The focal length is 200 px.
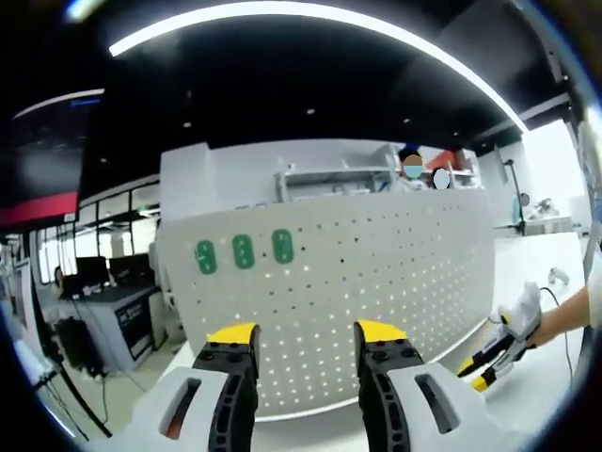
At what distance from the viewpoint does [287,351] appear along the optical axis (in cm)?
25.0

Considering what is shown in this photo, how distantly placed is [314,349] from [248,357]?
0.227 m

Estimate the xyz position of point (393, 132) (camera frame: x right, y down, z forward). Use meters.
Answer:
(1.525, -1.661, 2.855)

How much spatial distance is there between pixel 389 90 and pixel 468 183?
2979 mm

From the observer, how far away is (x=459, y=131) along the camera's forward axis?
9.009 ft

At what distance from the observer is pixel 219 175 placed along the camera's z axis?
260.4 centimetres

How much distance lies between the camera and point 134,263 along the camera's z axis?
2.039 metres

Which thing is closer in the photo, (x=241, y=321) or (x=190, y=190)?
(x=241, y=321)

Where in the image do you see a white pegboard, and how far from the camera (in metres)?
[376,273], 0.281 metres

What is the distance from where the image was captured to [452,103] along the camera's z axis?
79.00 inches

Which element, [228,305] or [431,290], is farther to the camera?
[431,290]

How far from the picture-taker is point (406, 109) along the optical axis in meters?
2.279

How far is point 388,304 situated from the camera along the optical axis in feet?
0.926

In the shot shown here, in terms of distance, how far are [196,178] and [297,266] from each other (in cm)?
264.2

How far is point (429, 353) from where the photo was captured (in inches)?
11.68

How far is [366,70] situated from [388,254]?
2.323 metres

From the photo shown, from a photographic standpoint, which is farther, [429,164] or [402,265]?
[429,164]

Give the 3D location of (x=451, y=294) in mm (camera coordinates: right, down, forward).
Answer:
(304, 131, 312)
